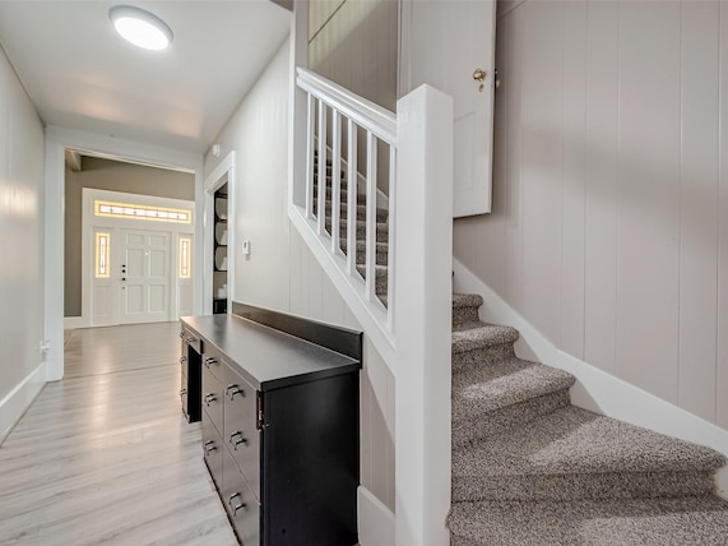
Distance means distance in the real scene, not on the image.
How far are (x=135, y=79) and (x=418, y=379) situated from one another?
2.98 m

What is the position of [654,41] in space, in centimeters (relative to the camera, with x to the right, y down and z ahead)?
(122, -97, 147)

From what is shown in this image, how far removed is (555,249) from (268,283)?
5.86ft

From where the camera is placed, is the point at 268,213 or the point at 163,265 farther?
the point at 163,265

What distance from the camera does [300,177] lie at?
205cm

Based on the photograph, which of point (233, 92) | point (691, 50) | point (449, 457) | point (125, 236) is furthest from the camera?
point (125, 236)

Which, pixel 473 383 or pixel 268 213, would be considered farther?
pixel 268 213

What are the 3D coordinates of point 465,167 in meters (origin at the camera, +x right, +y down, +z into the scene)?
(0.59, -0.61, 2.05)

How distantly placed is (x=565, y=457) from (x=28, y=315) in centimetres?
388

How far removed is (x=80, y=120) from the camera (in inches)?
131

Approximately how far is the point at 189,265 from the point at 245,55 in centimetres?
599

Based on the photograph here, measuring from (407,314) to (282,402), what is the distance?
21.2 inches

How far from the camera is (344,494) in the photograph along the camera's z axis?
1385mm

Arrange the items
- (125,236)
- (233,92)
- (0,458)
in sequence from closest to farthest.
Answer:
(0,458), (233,92), (125,236)

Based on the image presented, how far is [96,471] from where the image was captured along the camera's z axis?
1882mm

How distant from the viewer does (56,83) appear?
269cm

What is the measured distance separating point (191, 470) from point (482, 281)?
6.27 ft

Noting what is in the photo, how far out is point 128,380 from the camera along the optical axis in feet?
11.1

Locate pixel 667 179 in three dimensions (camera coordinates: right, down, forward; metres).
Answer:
(1.24, -0.38, 1.44)

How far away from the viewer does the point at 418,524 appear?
1.10 metres

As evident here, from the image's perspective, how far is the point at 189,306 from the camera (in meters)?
7.46

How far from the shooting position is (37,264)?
324cm

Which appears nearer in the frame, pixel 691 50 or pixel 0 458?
pixel 691 50
